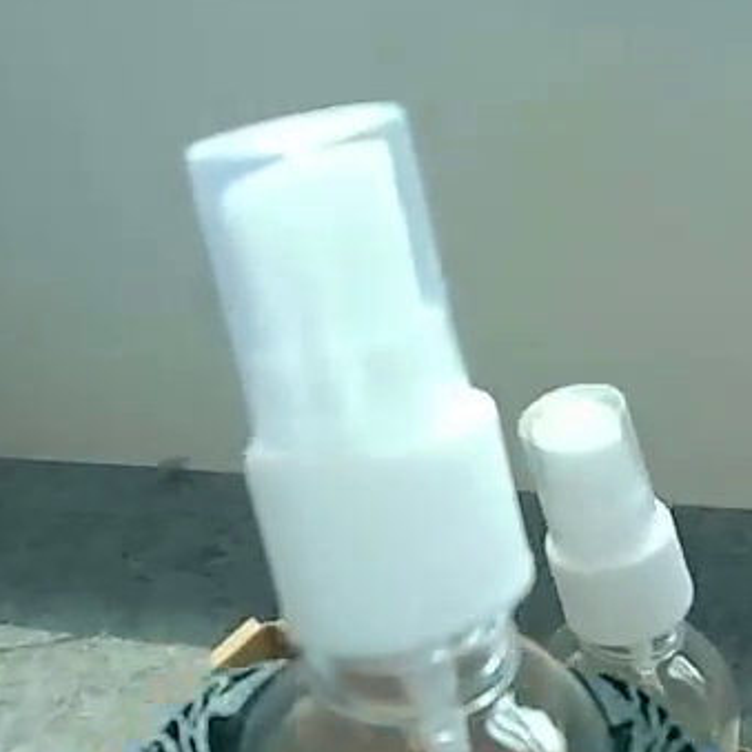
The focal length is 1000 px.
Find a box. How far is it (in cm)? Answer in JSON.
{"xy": [256, 639], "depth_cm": 27.9}
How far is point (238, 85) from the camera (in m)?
0.357
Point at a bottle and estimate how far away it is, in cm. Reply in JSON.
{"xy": [611, 540], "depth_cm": 16.4}
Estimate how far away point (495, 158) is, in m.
0.348
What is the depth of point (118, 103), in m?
0.371
